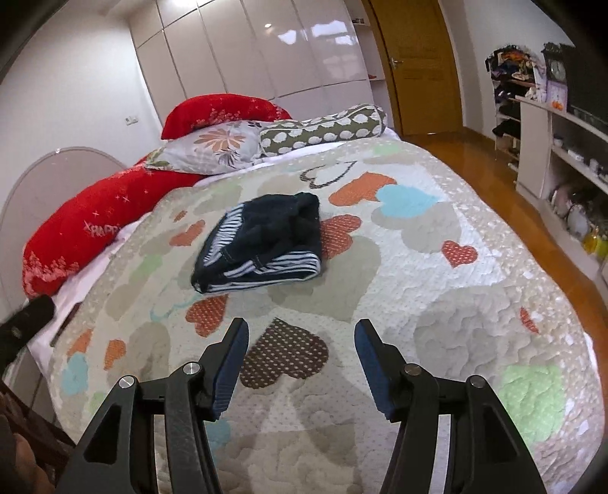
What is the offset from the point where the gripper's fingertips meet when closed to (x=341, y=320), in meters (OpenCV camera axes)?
(0.036, 0.015, 0.073)

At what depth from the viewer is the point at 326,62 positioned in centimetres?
145.7

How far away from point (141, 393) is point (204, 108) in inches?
37.48

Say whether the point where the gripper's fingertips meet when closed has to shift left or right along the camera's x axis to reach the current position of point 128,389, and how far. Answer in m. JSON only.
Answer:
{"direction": "left", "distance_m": 0.062}

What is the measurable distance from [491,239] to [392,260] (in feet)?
0.466

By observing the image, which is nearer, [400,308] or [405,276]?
[400,308]

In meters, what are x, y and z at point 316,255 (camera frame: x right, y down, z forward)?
(0.017, -0.007, 0.250)

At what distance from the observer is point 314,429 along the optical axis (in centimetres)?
13.3

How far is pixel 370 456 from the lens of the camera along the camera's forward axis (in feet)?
0.355

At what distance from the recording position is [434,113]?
6.727 feet

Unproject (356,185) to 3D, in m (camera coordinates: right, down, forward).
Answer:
(0.097, -0.131, 0.377)

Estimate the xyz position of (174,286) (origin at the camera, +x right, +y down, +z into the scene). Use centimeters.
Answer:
(-18.9, 3.7, 31.6)

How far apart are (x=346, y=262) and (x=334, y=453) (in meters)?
0.190

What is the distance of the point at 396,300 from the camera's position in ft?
0.656

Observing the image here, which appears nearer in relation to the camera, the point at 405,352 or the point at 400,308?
the point at 405,352

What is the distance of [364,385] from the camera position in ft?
0.491

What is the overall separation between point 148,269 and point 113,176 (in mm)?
608

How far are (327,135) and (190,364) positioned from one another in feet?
2.356

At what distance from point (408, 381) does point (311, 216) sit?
23.1cm

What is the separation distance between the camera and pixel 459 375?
0.425 ft

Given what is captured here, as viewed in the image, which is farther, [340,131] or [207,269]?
[340,131]

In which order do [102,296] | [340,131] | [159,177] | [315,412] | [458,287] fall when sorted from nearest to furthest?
1. [315,412]
2. [458,287]
3. [102,296]
4. [340,131]
5. [159,177]

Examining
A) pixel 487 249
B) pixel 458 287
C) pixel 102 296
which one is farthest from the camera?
pixel 102 296

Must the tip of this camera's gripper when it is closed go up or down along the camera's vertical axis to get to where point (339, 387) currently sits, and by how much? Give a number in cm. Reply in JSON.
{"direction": "down", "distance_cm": 5.7}

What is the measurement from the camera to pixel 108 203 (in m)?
0.595

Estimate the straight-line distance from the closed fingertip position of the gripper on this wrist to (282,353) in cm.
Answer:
7.7

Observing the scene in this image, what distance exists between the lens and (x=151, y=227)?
0.561 meters
